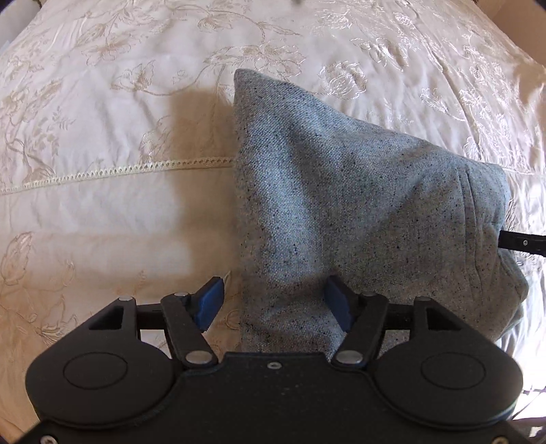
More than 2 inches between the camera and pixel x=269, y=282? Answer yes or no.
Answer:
Yes
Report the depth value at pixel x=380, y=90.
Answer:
9.1 inches
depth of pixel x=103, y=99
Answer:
7.0 inches
